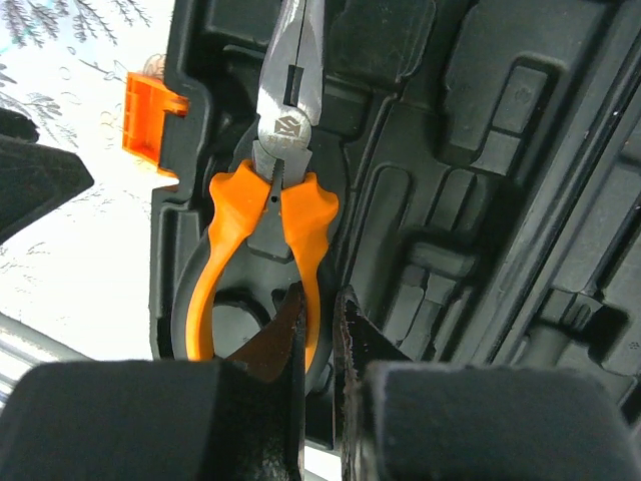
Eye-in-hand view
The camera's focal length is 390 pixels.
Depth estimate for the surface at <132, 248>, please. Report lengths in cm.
About 21.5 cm.

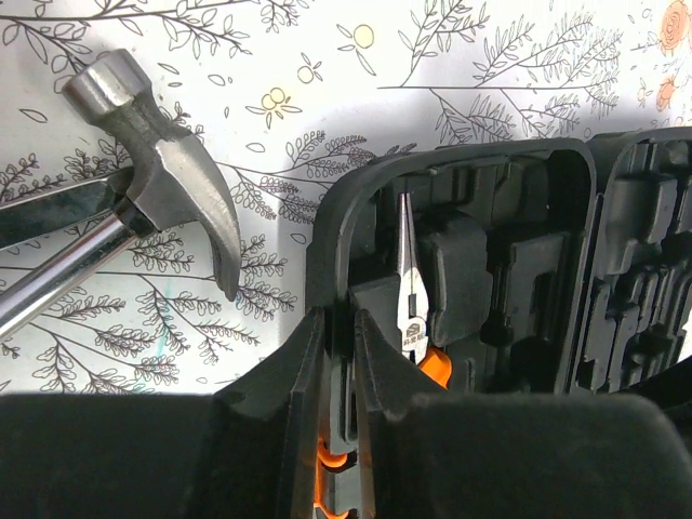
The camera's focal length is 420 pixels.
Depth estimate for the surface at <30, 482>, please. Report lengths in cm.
About 3.0 cm.

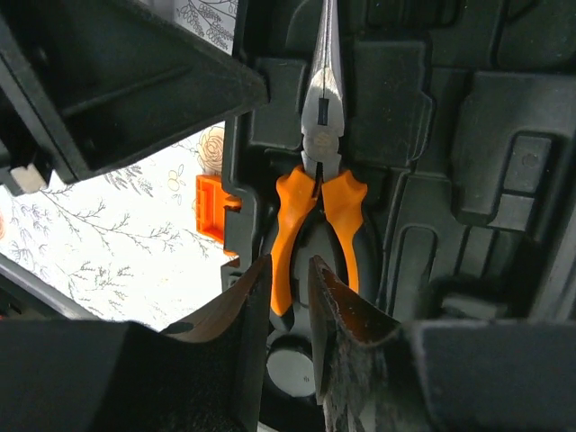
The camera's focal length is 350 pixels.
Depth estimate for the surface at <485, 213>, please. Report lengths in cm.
About 13.9 cm.

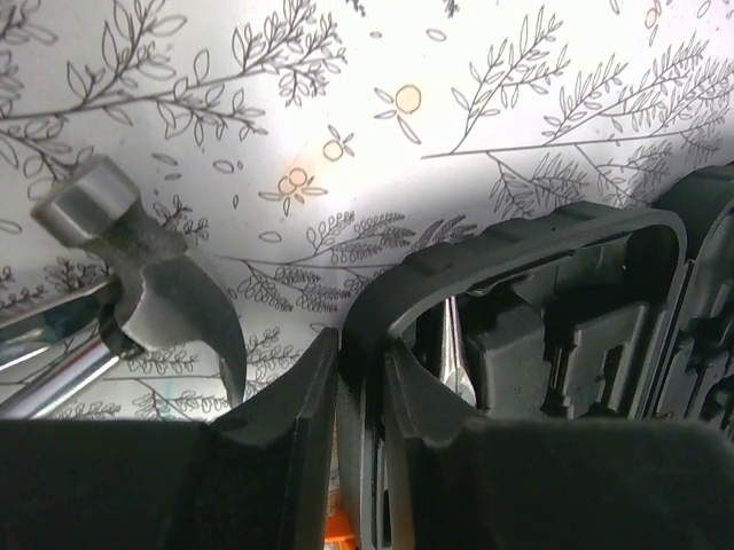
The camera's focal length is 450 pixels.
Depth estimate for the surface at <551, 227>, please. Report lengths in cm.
About 16.0 cm.

